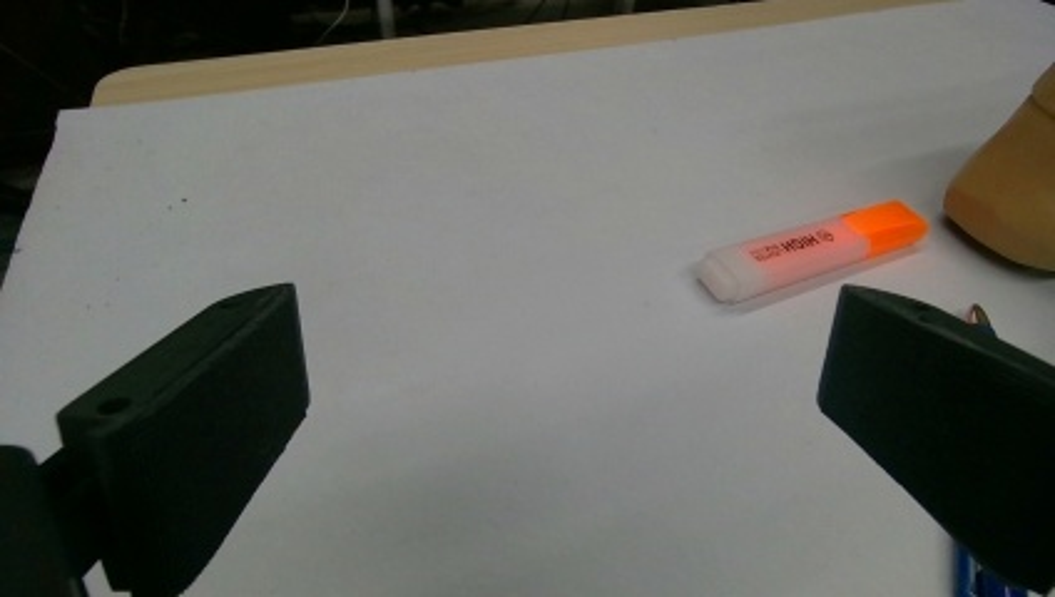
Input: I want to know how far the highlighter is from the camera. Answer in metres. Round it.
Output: 0.24
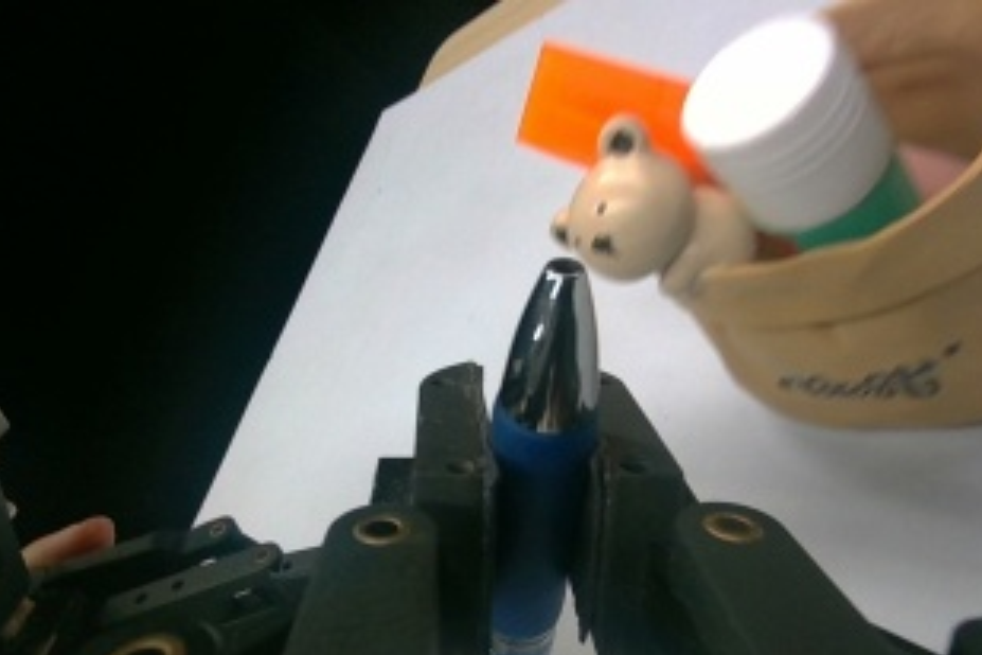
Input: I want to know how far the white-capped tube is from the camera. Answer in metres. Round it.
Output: 0.10
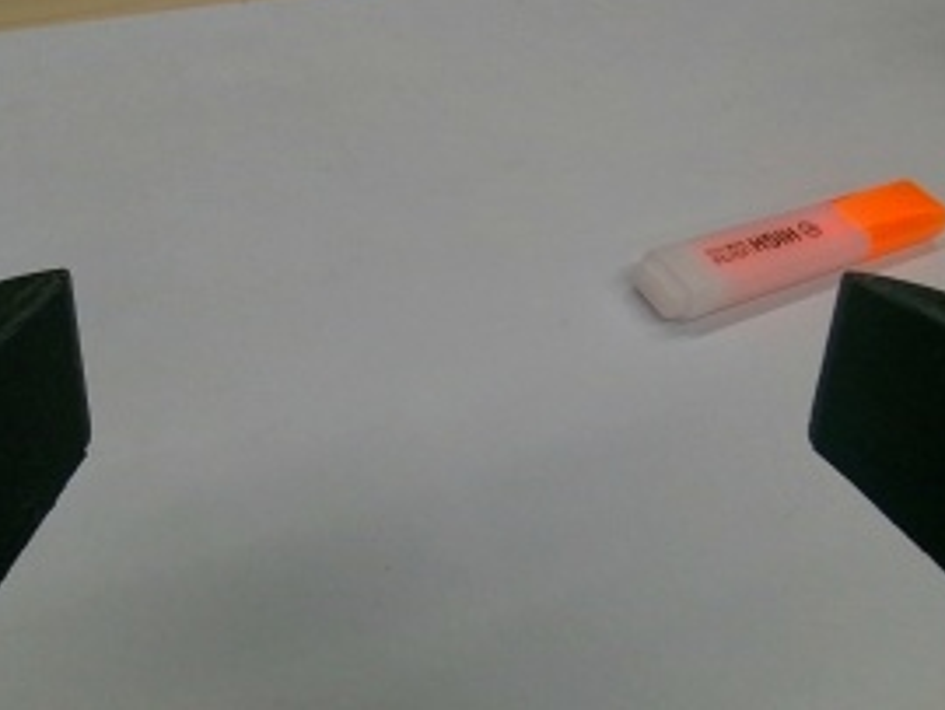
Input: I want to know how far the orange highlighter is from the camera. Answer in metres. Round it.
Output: 0.25
